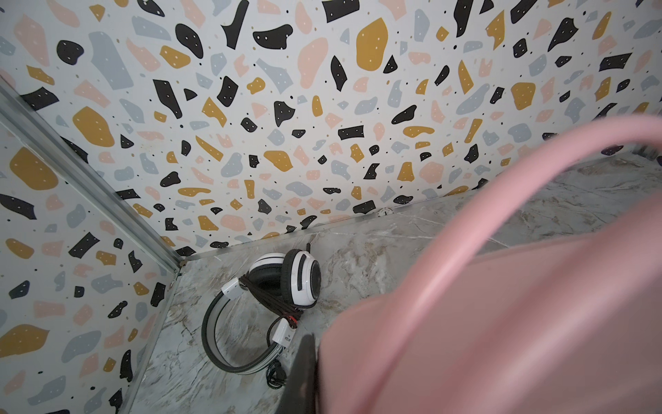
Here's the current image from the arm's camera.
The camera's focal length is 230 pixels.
how far apart the white-and-black headset at column 299, row 283 and the spot at column 285, row 218
0.238 metres
What's the depth of the white-and-black headset at column 299, row 283 in this frame?
0.390 metres
what depth is the spot at column 213, row 78 at
0.386 metres
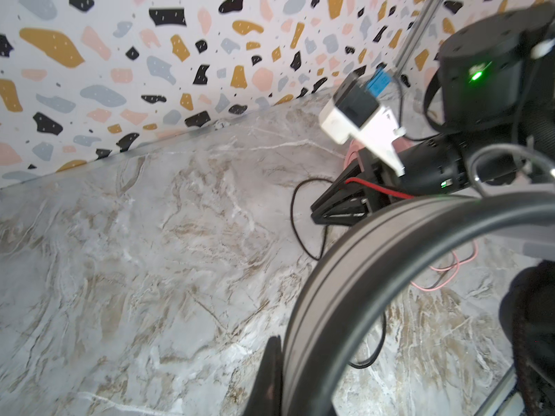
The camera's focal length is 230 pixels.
how far apart the spot at column 226, row 143 and the spot at column 71, row 384
0.456 metres
What's the depth of the spot at column 71, row 384 in this frame?
0.335 metres
what depth is the spot at column 69, row 379 at
0.337 metres
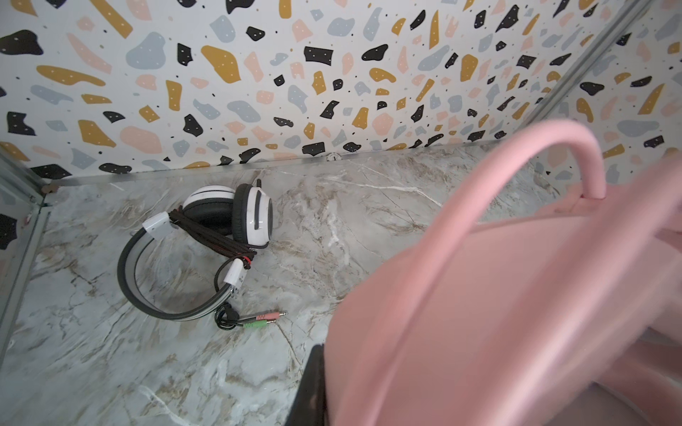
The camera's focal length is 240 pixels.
how far apart the spot at column 329, row 163 and the white-and-black headphones at column 221, row 221
0.287 metres
What's the depth of the spot at column 573, row 72 in this frame?
0.611 metres
what depth is the white-and-black headphones at column 221, row 221 at
0.361 metres
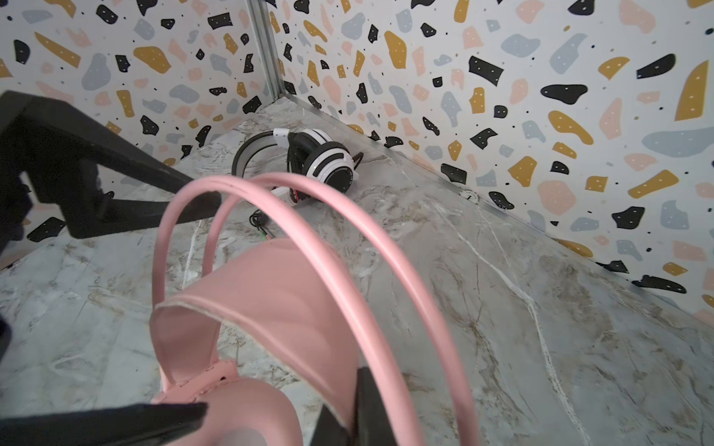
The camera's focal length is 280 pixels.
how far apart the spot at column 621, row 114 and the white headset at column 326, row 155
0.397 metres
What's the depth of the white headset at column 326, row 155 in this frame?
0.470 metres
what depth is the spot at column 61, row 38 at
0.449 metres
